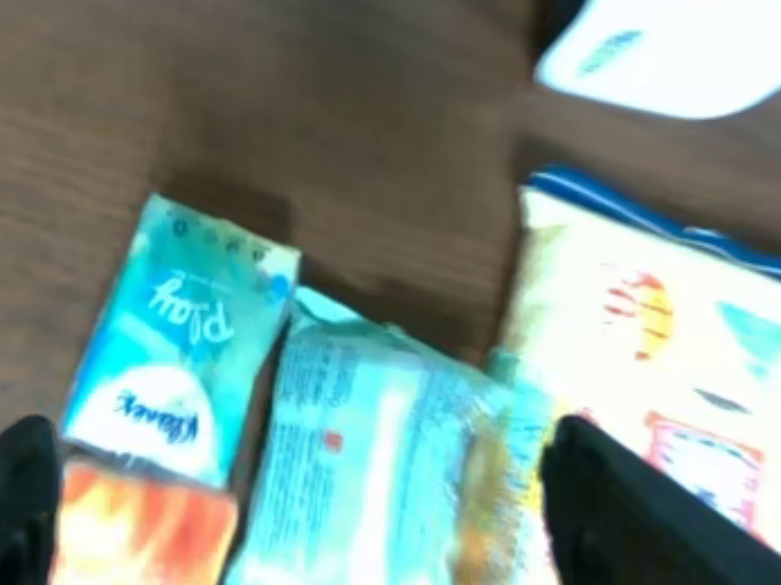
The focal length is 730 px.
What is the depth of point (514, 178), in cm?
27.9
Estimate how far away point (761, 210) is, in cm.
29.9
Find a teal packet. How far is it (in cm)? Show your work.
Position in the image: (192, 316)
Opposite edges: (141, 457), (224, 221)
Span in pixels = sqrt((224 - 141)^2 + (457 - 221)^2) = 250 px
True span: about 7.2 cm
Depth = focal length * true span / span in pixels = 730 * 7.2 / 250 = 21.0 cm
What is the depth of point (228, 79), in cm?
26.5
